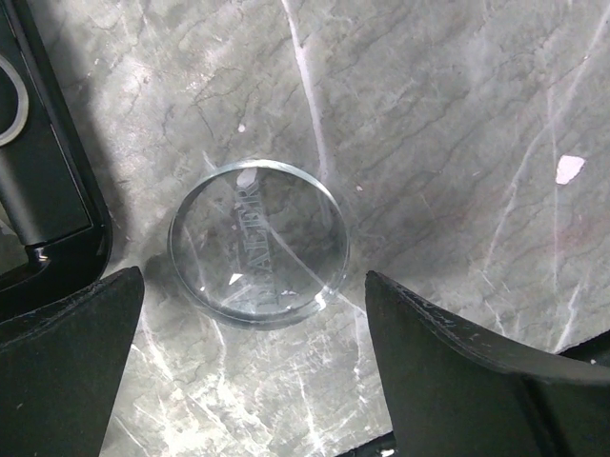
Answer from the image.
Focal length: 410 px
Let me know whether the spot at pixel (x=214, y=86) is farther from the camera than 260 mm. No.
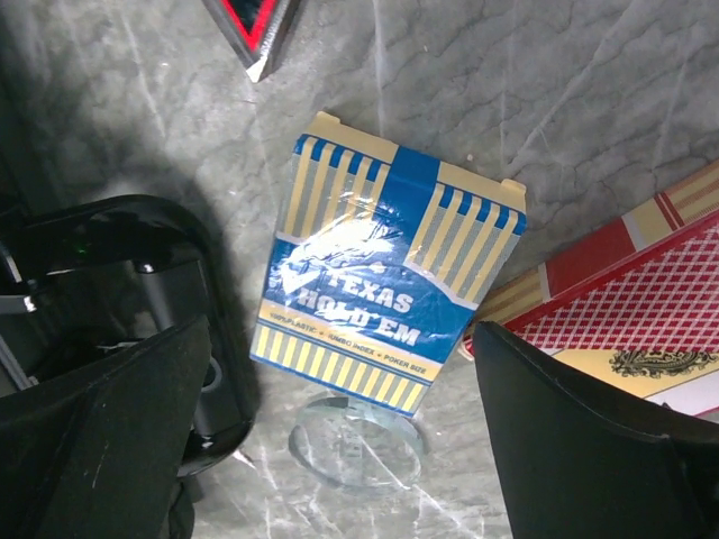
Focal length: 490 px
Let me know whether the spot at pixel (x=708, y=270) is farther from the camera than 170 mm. No.
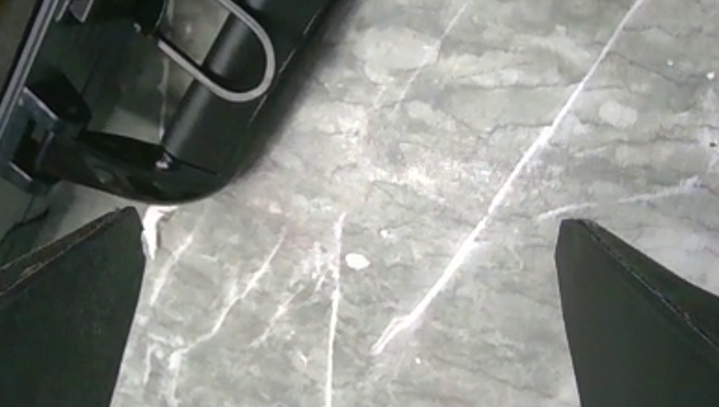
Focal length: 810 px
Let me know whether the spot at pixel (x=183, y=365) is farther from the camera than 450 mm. No.
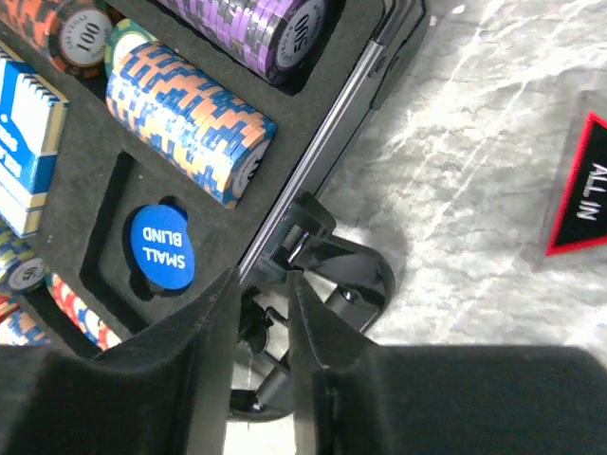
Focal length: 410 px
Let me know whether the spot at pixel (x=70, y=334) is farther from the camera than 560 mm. No.
